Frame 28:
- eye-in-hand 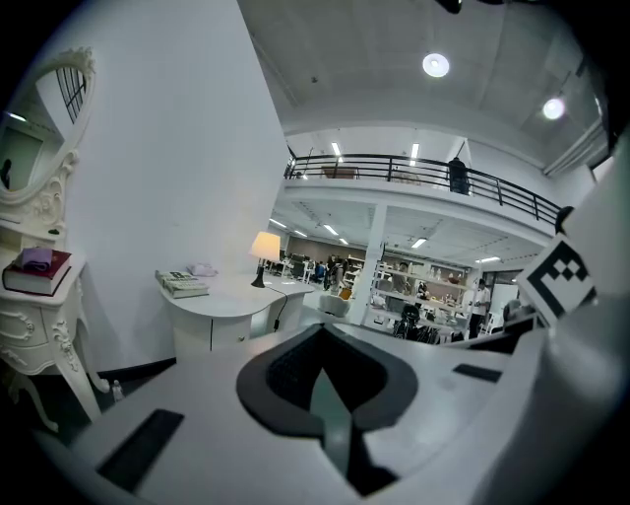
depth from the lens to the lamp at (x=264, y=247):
90 cm
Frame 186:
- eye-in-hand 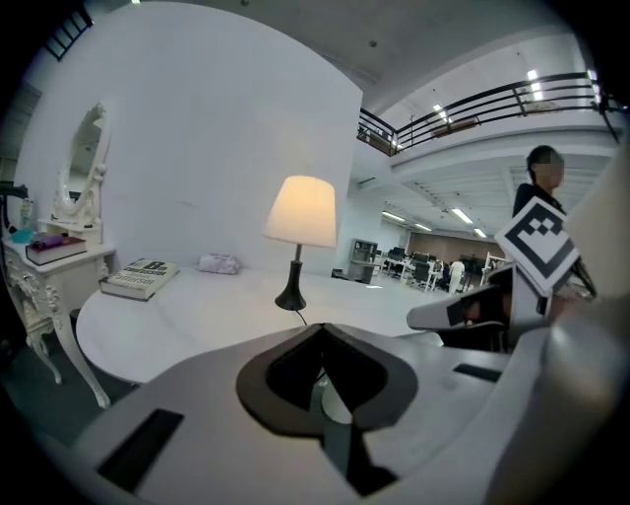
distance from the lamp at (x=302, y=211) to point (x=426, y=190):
403 cm
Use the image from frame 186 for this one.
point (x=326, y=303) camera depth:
50 cm
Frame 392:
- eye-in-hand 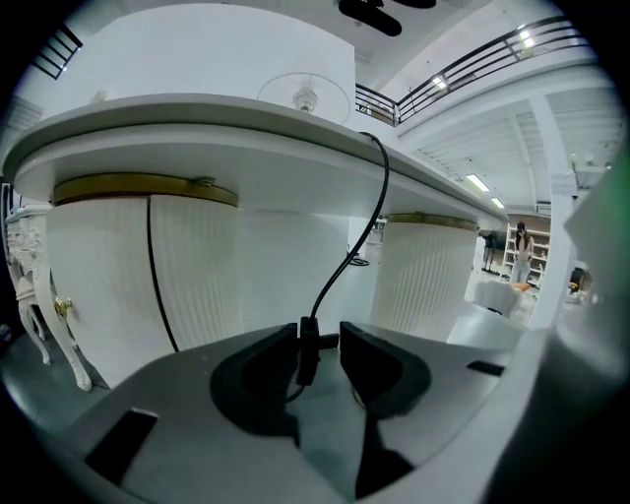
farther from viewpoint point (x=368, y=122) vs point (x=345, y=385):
point (x=368, y=122)
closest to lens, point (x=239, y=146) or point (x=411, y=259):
point (x=239, y=146)
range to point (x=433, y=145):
199 cm
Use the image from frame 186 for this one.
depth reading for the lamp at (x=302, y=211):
34 cm
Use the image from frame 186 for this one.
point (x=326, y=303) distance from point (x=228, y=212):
58 cm
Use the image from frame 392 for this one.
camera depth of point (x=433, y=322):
31 cm
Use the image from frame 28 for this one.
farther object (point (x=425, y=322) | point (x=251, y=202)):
point (x=425, y=322)
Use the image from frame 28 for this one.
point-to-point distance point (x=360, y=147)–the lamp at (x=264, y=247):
492 cm
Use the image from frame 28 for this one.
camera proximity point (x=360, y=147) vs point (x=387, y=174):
point (x=387, y=174)
